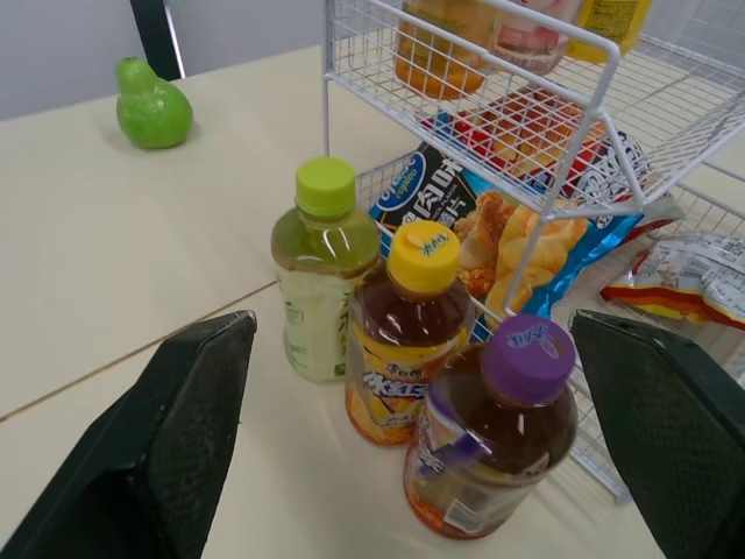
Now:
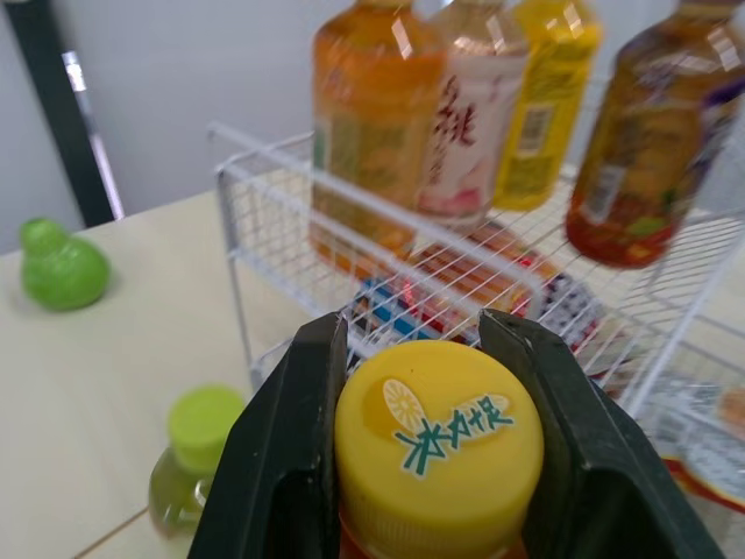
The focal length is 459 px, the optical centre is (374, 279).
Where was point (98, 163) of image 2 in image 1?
[167, 21]
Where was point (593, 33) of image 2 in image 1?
out of view
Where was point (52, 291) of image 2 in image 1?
[145, 128]
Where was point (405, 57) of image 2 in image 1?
out of view
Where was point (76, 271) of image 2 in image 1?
[165, 111]
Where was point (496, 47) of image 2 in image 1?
out of view
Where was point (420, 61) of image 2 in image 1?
out of view
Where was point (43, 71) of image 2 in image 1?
out of view
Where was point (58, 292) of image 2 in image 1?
[150, 130]
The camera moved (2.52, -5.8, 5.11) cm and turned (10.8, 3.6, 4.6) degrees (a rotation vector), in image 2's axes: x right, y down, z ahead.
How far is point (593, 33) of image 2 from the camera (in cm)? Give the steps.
Same point in image 1: out of view, so can't triangulate
Depth by eye ≈ 25.0 cm
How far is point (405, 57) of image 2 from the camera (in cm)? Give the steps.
Same point in image 1: out of view, so can't triangulate
Depth by eye ≈ 18.8 cm
